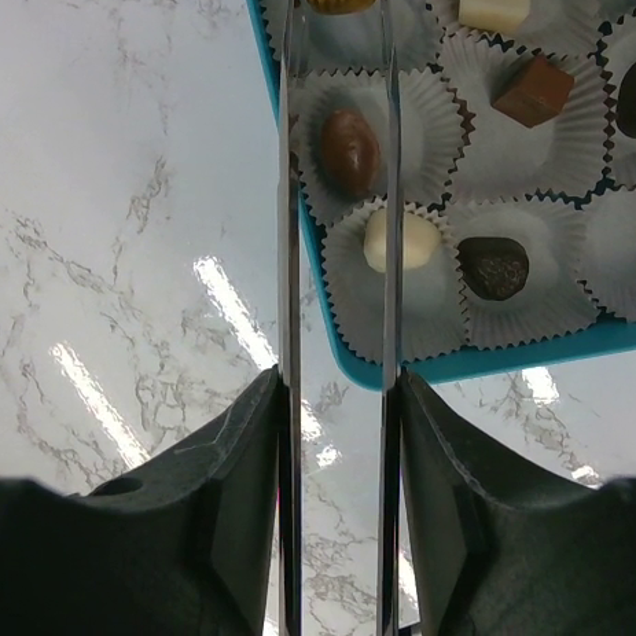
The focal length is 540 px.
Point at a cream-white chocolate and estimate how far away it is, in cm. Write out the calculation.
Location: (496, 3)
Endpoints: (460, 5), (530, 5)
Apparent size = 530 − 460 = 70 px
Real size ≈ 2.6 cm
Depth = focal length × real size / apparent size = 540 × 2.6 / 70 = 20.1 cm
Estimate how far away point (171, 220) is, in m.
0.27
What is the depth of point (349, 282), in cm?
25.7
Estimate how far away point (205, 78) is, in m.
0.25
